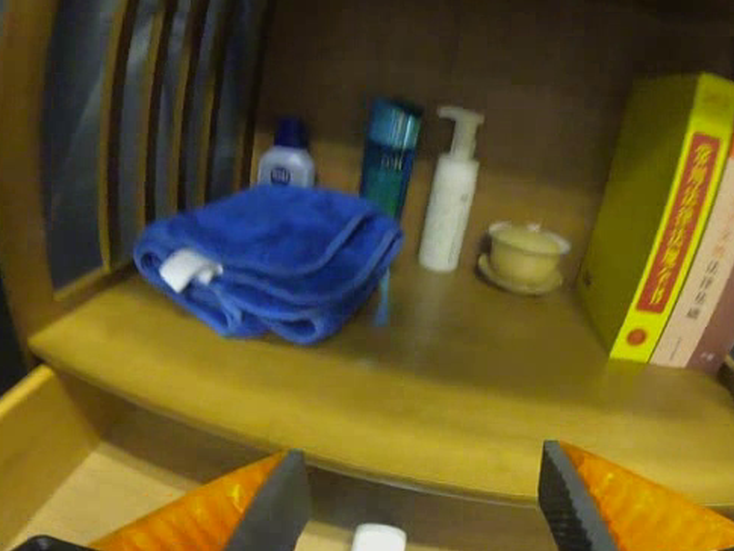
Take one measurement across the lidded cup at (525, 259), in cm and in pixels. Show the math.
Actual span ≈ 8.8 cm
Endpoints: (481, 248), (561, 268)
Span in pixels = √((561 - 481)² + (268 - 248)²) = 82 px
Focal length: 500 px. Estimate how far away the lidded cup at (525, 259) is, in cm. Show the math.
Depth = focal length × actual span / span in pixels = 500 × 8.8 / 82 = 53.7 cm
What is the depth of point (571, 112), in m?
0.523
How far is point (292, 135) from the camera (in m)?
0.549
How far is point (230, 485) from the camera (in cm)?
11.4
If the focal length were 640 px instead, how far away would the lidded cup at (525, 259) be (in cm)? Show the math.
Depth = focal length × actual span / span in pixels = 640 × 8.8 / 82 = 68.7 cm
